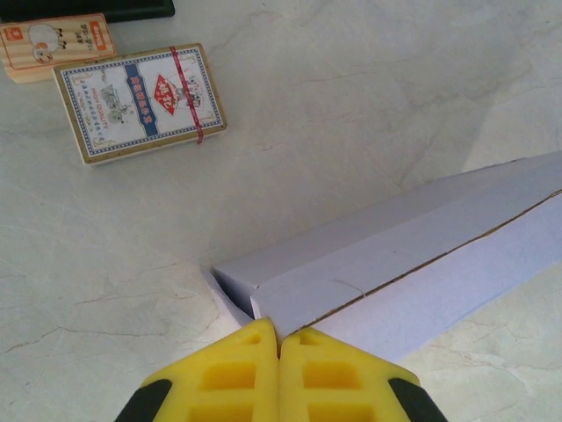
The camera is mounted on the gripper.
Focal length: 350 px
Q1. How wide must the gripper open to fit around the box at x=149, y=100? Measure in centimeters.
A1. Somewhere near 5.8 centimetres.

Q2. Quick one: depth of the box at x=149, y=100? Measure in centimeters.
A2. Its depth is about 20.8 centimetres.

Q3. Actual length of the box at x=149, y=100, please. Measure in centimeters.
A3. Estimated 8.8 centimetres.

